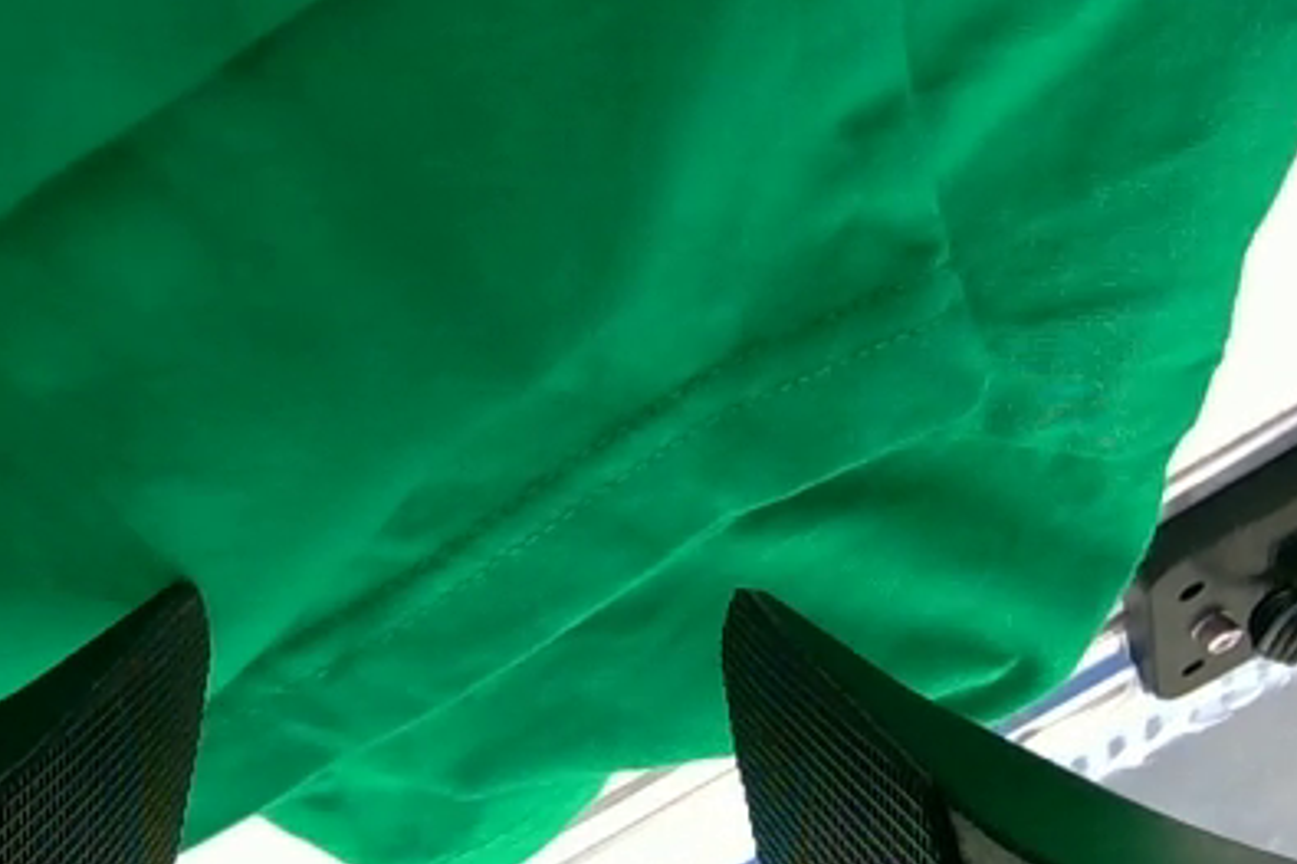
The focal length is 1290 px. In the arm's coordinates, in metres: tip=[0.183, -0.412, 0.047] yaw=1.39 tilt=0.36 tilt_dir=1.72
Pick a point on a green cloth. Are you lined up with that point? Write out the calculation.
Green cloth: pixel (481, 165)
Going straight down, the gripper lands at: (401, 476)
Gap right in the image ≈ 0.006 m
Gap up in the image ≈ 0.051 m
Image right, in the arm's axes = (cos(yaw), sin(yaw)) = (cos(1.39), sin(1.39)) = (0.180, 0.984)
Image up, in the arm's axes = (-sin(yaw), cos(yaw)) = (-0.984, 0.180)
Move = gap right * image right + gap up * image up = 0.006 * (0.180, 0.984) + 0.051 * (-0.984, 0.180) = (-0.049, 0.015) m
Target = tip + move = (0.183, -0.412) + (-0.049, 0.015) = (0.134, -0.397) m
Length of the move = sqrt((-0.049)^2 + 0.015^2) = 0.051 m
Lined up (within 0.02 m)? 0.051 >= 0.02, so no
